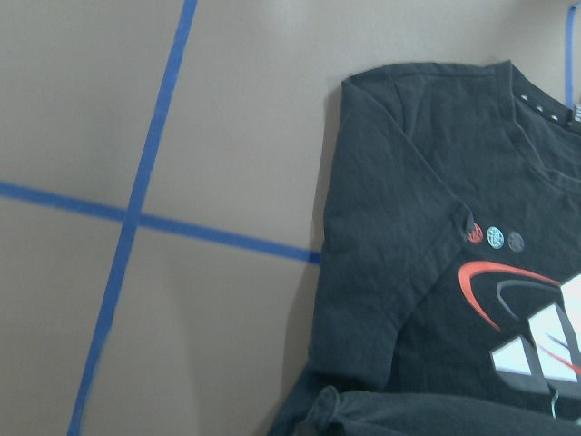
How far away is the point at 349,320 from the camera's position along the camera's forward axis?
1.059ft

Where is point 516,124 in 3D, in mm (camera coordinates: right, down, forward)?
(222, -94, 416)

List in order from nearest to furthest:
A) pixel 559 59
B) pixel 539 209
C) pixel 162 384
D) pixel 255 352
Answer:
pixel 162 384 < pixel 255 352 < pixel 539 209 < pixel 559 59

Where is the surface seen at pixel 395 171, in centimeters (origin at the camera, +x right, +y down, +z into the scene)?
(8.9, -4.2, 36.0)

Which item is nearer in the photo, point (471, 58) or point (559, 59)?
point (471, 58)

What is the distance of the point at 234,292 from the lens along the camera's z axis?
31.4cm

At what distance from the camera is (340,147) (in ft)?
1.163

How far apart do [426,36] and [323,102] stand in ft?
0.447

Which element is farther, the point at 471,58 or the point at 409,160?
the point at 471,58

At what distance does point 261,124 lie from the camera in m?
0.346

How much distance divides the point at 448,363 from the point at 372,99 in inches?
9.05

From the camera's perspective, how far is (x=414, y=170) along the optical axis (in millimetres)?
368

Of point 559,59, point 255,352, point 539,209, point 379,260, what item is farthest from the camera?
point 559,59

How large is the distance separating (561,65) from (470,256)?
256 mm

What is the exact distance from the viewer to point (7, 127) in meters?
0.292

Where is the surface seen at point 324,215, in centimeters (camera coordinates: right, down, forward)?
(2.7, -0.4, 34.1)

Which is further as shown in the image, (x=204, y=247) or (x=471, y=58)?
(x=471, y=58)

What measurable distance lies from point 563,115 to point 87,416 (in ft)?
1.670

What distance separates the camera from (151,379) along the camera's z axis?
287 mm

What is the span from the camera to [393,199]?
354mm

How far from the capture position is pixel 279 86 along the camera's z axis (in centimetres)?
35.7

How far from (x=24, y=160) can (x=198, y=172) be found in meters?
0.118

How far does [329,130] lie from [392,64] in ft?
0.321
